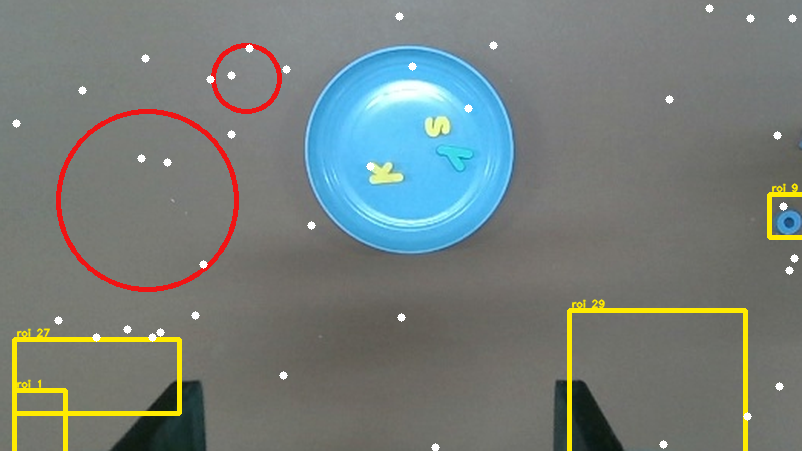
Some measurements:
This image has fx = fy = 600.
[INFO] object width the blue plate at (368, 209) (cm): 19.9
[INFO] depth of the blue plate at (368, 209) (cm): 58.7
